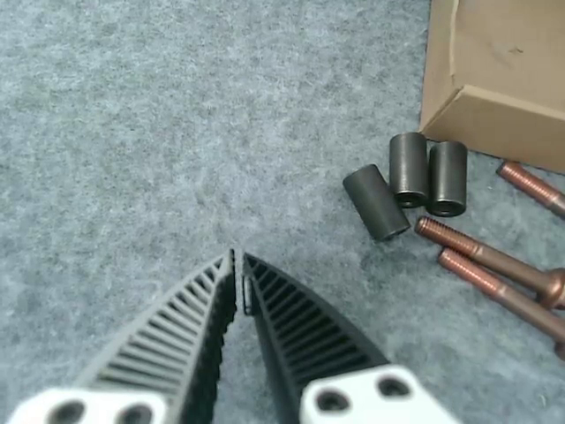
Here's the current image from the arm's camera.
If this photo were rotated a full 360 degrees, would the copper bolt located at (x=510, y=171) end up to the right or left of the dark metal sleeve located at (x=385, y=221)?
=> Right
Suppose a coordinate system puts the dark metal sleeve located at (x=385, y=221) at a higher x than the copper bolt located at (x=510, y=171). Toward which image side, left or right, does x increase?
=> Left
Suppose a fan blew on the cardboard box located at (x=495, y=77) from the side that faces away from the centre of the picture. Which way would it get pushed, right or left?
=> Left
